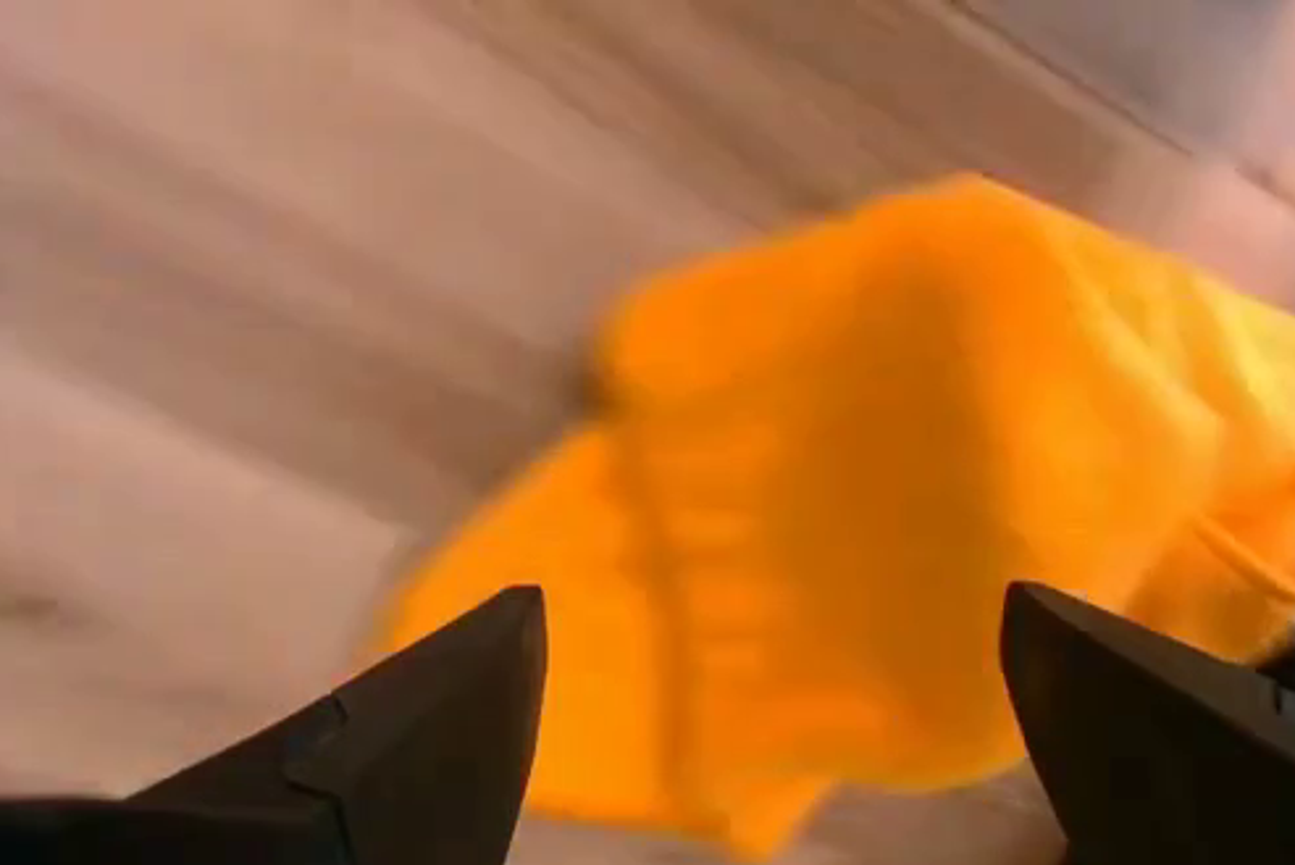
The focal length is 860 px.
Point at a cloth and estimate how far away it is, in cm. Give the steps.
Location: (946, 403)
Edge pixels: (783, 237), (975, 780)
Apparent size = sqrt((975 - 783)**2 + (780 - 237)**2) = 576 px
Real size ~ 11.5 cm
Depth = focal length * real size / apparent size = 860 * 11.5 / 576 = 17.2 cm
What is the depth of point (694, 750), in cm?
19.4
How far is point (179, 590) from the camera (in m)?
0.190
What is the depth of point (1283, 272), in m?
0.219
